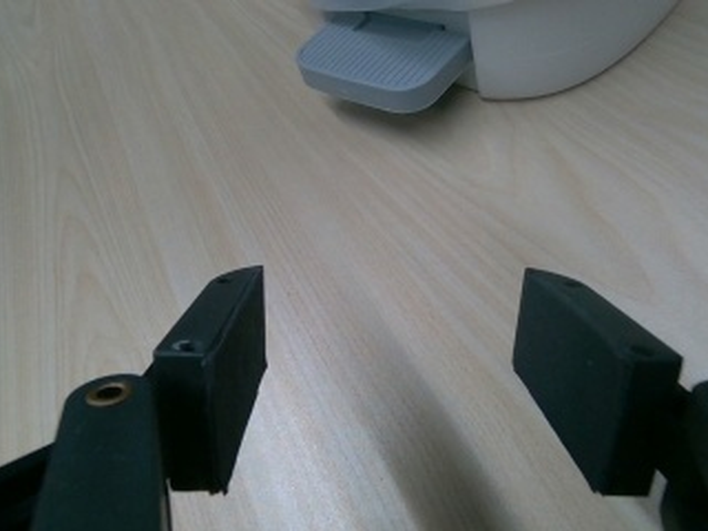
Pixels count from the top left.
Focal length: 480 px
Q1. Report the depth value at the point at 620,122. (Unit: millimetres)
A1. 176 millimetres

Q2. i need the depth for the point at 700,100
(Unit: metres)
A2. 0.172 metres

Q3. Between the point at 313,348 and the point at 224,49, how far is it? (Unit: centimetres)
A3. 20.3 centimetres

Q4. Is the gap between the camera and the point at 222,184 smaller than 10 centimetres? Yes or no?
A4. No

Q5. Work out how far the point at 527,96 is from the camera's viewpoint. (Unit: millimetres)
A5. 191 millimetres

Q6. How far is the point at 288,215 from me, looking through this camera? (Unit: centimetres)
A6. 19.6 centimetres

